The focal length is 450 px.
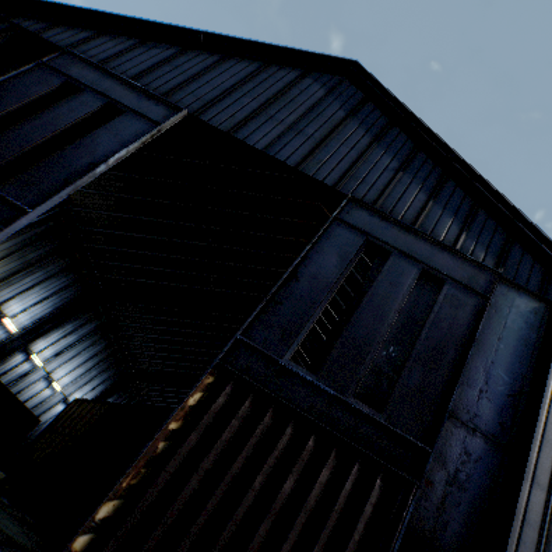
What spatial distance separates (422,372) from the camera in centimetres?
941

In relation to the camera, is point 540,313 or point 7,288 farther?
point 7,288

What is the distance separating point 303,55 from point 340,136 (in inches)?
172

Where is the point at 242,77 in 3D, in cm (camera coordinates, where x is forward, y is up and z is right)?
(1574, 679, -106)

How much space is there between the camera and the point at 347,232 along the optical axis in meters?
11.7

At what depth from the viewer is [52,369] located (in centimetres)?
3246

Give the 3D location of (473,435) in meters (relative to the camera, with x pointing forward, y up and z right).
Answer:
(8.81, -3.30, 4.11)

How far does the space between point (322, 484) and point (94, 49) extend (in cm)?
1521

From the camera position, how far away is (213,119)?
14.2 m

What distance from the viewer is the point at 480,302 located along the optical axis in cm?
1070

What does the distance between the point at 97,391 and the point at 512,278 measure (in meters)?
35.7

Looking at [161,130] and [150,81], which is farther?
[150,81]

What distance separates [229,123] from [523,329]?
33.7 feet

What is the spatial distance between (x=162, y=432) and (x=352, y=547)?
388cm

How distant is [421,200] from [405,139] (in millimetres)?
2904

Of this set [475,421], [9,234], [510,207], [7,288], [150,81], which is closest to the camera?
[475,421]

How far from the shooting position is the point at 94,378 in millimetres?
36965

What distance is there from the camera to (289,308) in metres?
10.1

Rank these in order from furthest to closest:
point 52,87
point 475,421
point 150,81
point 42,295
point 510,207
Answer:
1. point 42,295
2. point 150,81
3. point 52,87
4. point 510,207
5. point 475,421

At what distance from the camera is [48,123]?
511 inches

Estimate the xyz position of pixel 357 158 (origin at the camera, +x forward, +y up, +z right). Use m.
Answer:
(13.83, 3.64, 2.57)

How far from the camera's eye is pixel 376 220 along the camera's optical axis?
39.6 feet

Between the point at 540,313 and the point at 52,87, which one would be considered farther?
the point at 52,87
